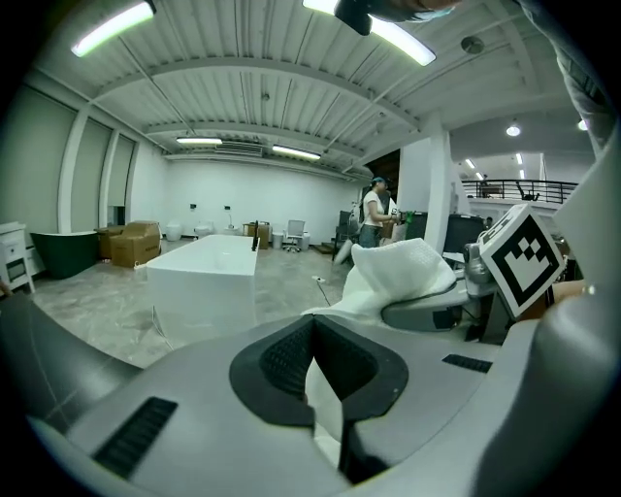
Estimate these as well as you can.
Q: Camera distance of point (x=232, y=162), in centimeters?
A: 380.9
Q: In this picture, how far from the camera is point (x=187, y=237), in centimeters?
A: 380.6
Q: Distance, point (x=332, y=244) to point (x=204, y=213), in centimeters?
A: 422.3
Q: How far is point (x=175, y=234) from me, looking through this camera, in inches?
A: 130.5
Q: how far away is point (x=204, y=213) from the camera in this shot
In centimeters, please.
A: 385.3
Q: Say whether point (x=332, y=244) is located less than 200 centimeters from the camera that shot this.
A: No.
